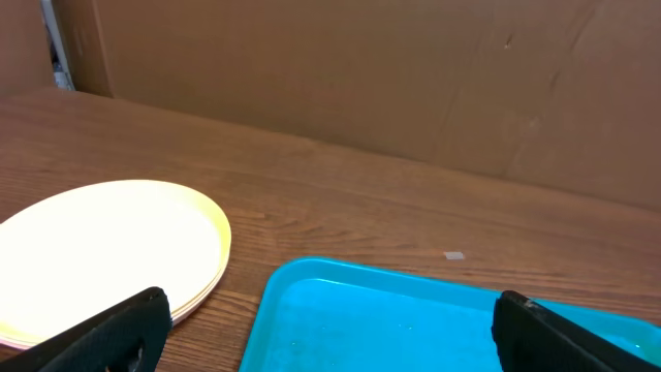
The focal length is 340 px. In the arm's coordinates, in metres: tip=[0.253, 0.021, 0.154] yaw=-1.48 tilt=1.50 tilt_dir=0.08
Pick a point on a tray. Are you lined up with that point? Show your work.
Tray: pixel (352, 316)
Spot straight below the gripper: below the picture
Gap right in the picture ≈ 0.051 m
Gap up in the picture ≈ 0.130 m
Picture right, in the arm's axes = (cos(yaw), sin(yaw)) = (cos(-1.48), sin(-1.48)) = (0.091, -0.996)
Picture up, in the arm's axes = (-sin(yaw), cos(yaw)) = (0.996, 0.091)
Move = gap right · picture right + gap up · picture up = 0.051 · (0.091, -0.996) + 0.130 · (0.996, 0.091) = (0.134, -0.039) m
Goal = tip + move = (0.253, 0.021) + (0.134, -0.039) = (0.387, -0.018) m
Distance to move = √(0.134² + (-0.039)²) = 0.140 m
Lined up (within 0.02 m)? 0.140 ≥ 0.02, so no
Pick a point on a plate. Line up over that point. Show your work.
Plate: pixel (120, 237)
Spot straight below the gripper: below the picture
Gap right in the picture ≈ -0.173 m
Gap up in the picture ≈ 0.183 m
Picture right, in the arm's axes = (cos(yaw), sin(yaw)) = (cos(-1.48), sin(-1.48)) = (0.091, -0.996)
Picture up, in the arm's axes = (-sin(yaw), cos(yaw)) = (0.996, 0.091)
Move = gap right · picture right + gap up · picture up = -0.173 · (0.091, -0.996) + 0.183 · (0.996, 0.091) = (0.167, 0.189) m
Goal = tip + move = (0.253, 0.021) + (0.167, 0.189) = (0.420, 0.210) m
Distance to move = √(0.167² + 0.189²) = 0.252 m
Lined up before the move (within 0.02 m)? 0.252 ≥ 0.02, so no
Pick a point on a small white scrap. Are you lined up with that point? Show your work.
Small white scrap: pixel (450, 254)
Spot straight below the gripper: below the picture
Gap right in the picture ≈ 0.178 m
Gap up in the picture ≈ 0.241 m
Picture right, in the arm's axes = (cos(yaw), sin(yaw)) = (cos(-1.48), sin(-1.48)) = (0.091, -0.996)
Picture up, in the arm's axes = (-sin(yaw), cos(yaw)) = (0.996, 0.091)
Move = gap right · picture right + gap up · picture up = 0.178 · (0.091, -0.996) + 0.241 · (0.996, 0.091) = (0.256, -0.155) m
Goal = tip + move = (0.253, 0.021) + (0.256, -0.155) = (0.509, -0.134) m
Distance to move = √(0.256² + (-0.155)²) = 0.299 m
Lined up (within 0.02 m)? 0.299 ≥ 0.02, so no
